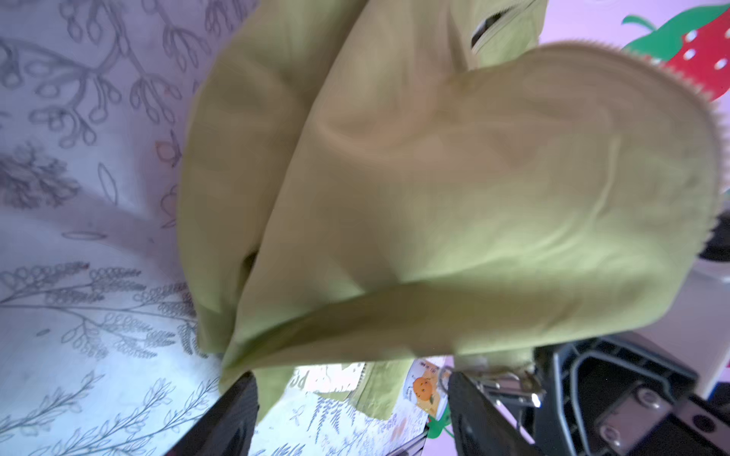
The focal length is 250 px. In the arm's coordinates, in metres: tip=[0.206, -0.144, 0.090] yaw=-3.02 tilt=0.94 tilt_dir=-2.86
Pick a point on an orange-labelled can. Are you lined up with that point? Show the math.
Orange-labelled can: at (424, 385)
Going straight down, the gripper lands at: (229, 307)
Offset right in the image ≈ 0.265 m
Offset up in the image ≈ -0.268 m
Image right, in the arm's axes = (cos(yaw), sin(yaw)) = (cos(-3.02), sin(-3.02)) = (-0.993, -0.121)
Image up, in the arm's axes = (-sin(yaw), cos(yaw)) = (0.121, -0.993)
Move = offset right · image right + offset up · image up = 0.265 · (-0.993, -0.121) + (-0.268) · (0.121, -0.993) = (-0.296, 0.234) m
Target = tip + move = (0.206, -0.144) + (-0.296, 0.234) = (-0.090, 0.090) m
Length of the move = √((-0.296)² + 0.234²) = 0.377 m
Lined up (within 0.02 m)? 0.377 ≥ 0.02, so no
